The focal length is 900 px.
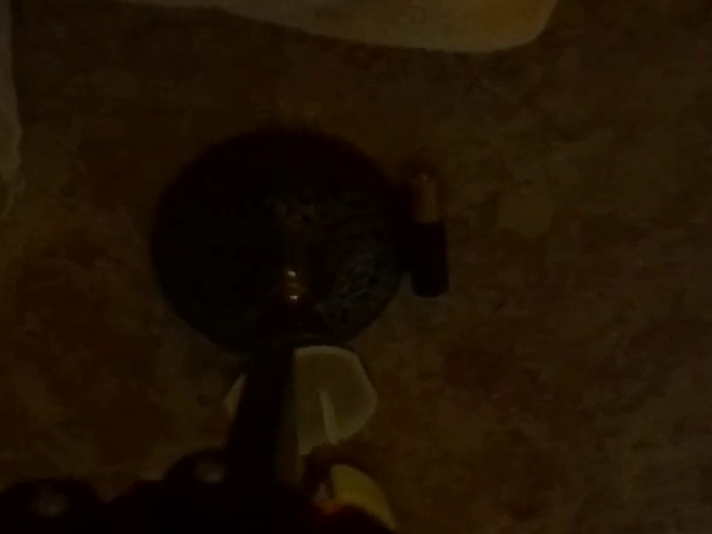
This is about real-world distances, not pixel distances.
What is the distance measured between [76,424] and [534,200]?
0.20 metres

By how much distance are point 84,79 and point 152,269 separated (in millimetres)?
74

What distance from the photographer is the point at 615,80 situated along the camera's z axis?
321mm

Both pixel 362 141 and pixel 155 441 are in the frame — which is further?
pixel 155 441

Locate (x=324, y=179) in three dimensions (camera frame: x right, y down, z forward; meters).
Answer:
(-0.011, -0.031, 0.317)

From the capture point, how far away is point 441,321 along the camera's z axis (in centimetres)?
36.2

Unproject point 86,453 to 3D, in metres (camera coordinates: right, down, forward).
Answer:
(-0.110, 0.076, 0.370)

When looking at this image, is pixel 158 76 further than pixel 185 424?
No

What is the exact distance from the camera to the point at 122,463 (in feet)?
1.23

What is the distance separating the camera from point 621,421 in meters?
0.40

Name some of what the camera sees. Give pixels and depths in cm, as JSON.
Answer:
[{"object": "small copper-and-black cylinder", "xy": [426, 236], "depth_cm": 32.9}, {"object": "mottled brown tabletop", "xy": [627, 181], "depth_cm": 34.2}, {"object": "pale cup", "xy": [339, 397], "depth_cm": 25.7}]

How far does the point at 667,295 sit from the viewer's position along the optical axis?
37.2 cm

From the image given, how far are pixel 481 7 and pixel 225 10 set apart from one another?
8.2 cm

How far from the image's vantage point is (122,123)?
30.3cm

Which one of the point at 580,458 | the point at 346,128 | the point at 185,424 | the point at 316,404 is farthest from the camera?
the point at 580,458

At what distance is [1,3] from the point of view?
0.25 m

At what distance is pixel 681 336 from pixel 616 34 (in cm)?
14.0

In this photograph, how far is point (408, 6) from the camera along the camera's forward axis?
0.932 feet
